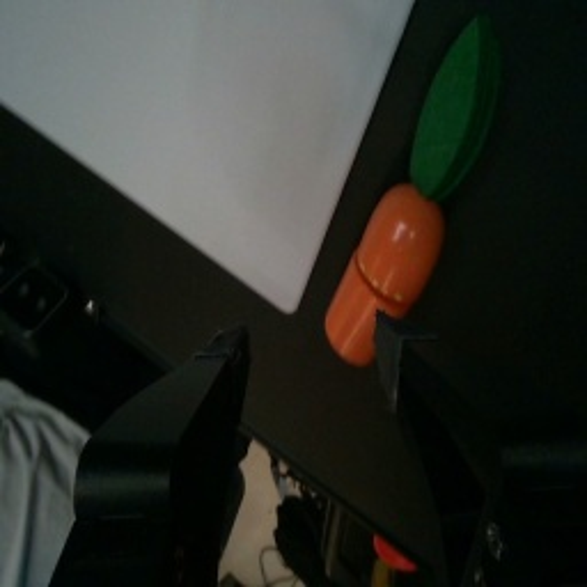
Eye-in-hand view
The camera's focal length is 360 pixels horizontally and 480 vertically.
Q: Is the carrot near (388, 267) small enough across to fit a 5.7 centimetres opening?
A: yep
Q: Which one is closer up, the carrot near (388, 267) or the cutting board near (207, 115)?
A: the carrot
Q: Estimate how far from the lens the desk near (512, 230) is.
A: 6.5 inches
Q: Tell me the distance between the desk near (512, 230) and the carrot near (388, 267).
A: 2.3 inches
